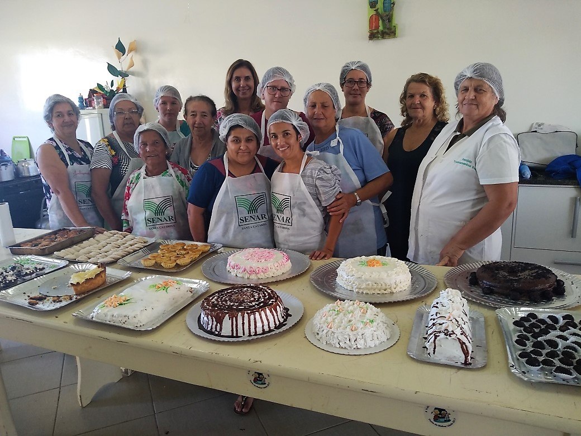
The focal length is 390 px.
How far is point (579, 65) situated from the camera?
398 centimetres

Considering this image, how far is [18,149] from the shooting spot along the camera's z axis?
715cm

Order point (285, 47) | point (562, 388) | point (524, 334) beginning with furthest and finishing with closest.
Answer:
point (285, 47) → point (524, 334) → point (562, 388)

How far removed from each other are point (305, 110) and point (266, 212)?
74 centimetres

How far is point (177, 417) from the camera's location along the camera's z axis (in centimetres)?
246

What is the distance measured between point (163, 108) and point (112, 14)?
3871mm

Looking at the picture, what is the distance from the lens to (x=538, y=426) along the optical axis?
3.11ft

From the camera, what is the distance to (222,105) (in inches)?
225

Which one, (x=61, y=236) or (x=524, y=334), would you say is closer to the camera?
(x=524, y=334)

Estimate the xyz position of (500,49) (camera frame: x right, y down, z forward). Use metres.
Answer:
(2.22, -1.77, 4.14)

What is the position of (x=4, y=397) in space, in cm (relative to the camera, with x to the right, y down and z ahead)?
(-144, 91, 198)

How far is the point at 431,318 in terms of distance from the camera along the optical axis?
129 centimetres

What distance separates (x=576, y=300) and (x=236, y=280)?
1333 mm

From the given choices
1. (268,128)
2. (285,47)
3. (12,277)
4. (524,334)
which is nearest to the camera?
(524,334)

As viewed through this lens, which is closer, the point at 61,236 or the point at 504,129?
the point at 504,129

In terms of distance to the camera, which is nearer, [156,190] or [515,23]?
[156,190]

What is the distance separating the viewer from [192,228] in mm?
2537

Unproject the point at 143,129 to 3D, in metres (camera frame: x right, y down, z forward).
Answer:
(-1.04, -0.62, 2.78)

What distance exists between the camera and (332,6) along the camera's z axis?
469 centimetres

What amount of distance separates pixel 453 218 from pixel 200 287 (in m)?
1.41

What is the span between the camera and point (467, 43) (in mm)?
4234

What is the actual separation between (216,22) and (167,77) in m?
1.12

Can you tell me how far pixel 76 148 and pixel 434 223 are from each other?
2.74 m
